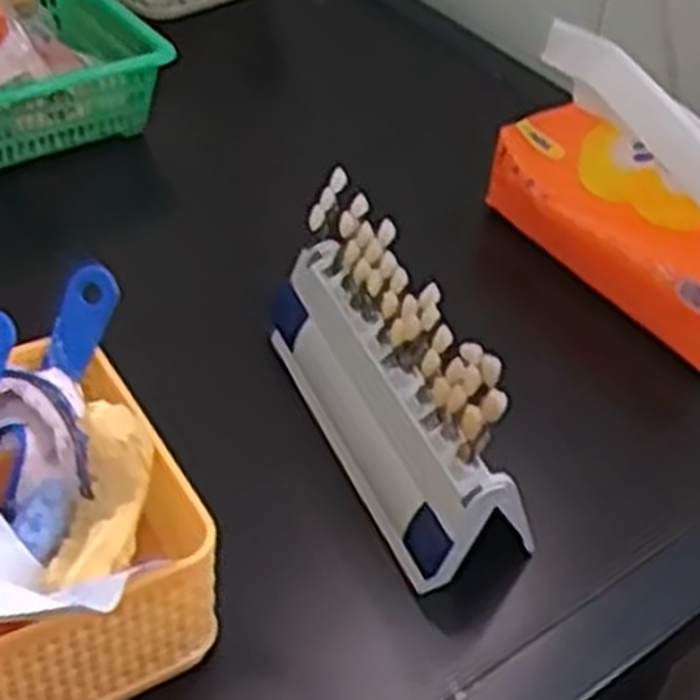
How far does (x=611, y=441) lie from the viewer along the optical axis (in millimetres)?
635

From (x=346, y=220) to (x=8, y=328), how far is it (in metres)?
0.16

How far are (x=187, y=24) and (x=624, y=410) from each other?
1.693ft

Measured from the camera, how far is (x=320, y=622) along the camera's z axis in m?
0.47

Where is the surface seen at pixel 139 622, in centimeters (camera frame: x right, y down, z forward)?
(-7.3, 9.5, 40.0)

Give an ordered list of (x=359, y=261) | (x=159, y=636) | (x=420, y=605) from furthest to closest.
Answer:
(x=359, y=261) > (x=420, y=605) > (x=159, y=636)

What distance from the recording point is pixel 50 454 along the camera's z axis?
458 millimetres

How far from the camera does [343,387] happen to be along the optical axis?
20.88 inches

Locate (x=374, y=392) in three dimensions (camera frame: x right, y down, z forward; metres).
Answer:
(0.011, 0.019, 0.509)

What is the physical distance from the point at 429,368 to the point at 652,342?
0.630 feet

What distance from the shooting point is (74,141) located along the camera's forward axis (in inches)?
28.86

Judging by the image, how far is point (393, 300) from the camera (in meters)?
0.50

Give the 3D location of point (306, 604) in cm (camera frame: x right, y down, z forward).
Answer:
(-1.8, 10.7, 48.3)

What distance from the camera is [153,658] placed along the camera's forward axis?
16.45 inches

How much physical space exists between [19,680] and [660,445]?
0.36 meters

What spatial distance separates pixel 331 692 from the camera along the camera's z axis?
17.22 inches

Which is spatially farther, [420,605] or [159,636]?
[420,605]

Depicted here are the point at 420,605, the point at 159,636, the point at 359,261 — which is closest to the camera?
the point at 159,636

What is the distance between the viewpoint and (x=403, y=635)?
1.523 feet

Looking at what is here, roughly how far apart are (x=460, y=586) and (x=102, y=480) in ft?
0.50

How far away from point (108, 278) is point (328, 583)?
158mm
